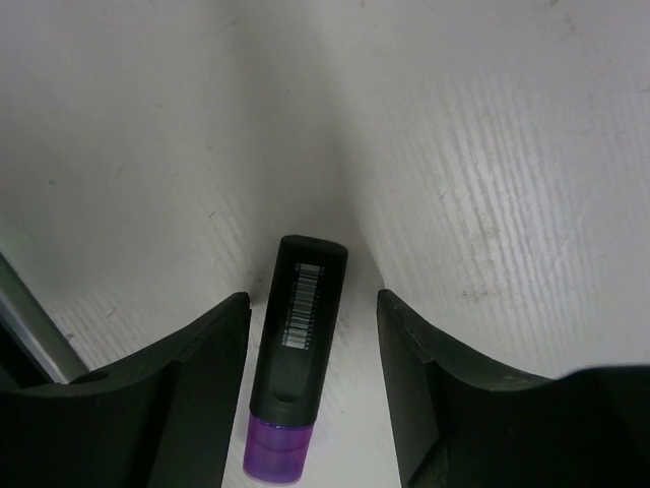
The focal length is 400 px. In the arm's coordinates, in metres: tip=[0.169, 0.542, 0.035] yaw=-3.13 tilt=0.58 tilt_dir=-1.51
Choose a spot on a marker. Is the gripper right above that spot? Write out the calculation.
Marker: pixel (310, 264)
Spot straight below the gripper: (312, 298)
Error right in the picture ~ 0.000 m
Error up in the picture ~ 0.017 m
Picture right, in the arm's axes = (cos(yaw), sin(yaw)) = (cos(-3.13), sin(-3.13)) = (-1.000, -0.012)
Picture up, in the arm's axes = (-sin(yaw), cos(yaw)) = (0.012, -1.000)
Move = error right * picture right + error up * picture up = 0.000 * (-1.000, -0.012) + 0.017 * (0.012, -1.000) = (0.000, -0.017) m
Goal = tip + move = (0.169, 0.542) + (0.000, -0.017) = (0.169, 0.525) m
Distance to move = sqrt(0.000**2 + (-0.017)**2) = 0.017 m
Lined up (within 0.02 m)? 0.017 < 0.02, so yes
